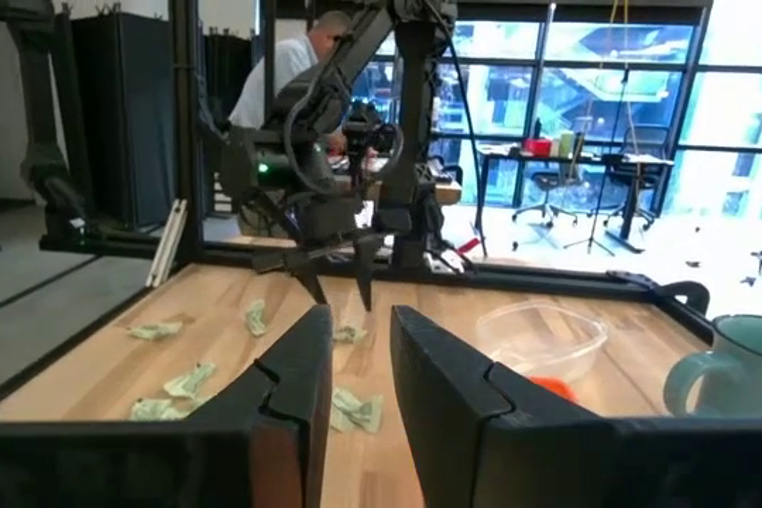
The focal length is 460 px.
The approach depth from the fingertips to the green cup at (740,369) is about 7.8 in.
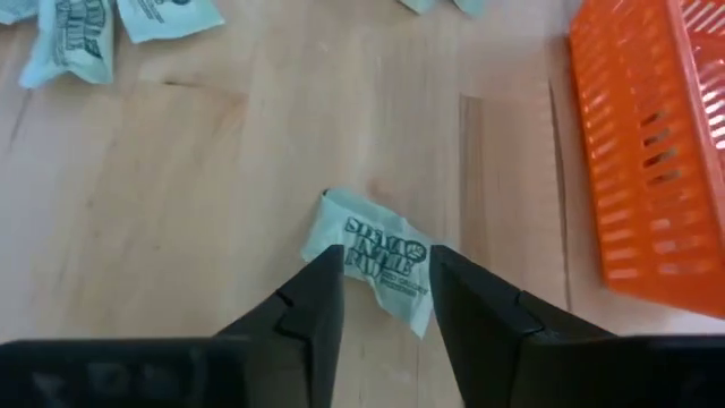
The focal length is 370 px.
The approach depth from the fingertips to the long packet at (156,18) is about 2.4 in.
